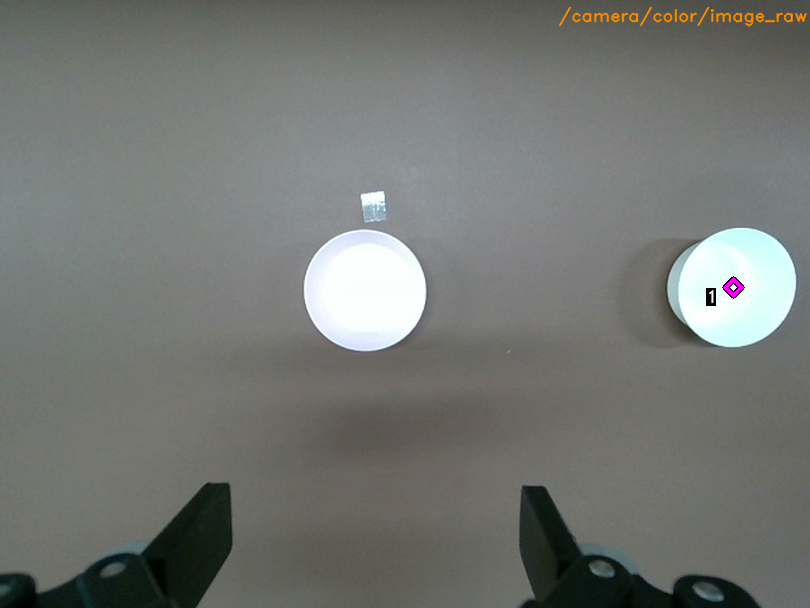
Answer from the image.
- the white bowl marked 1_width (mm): 120
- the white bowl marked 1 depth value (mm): 511
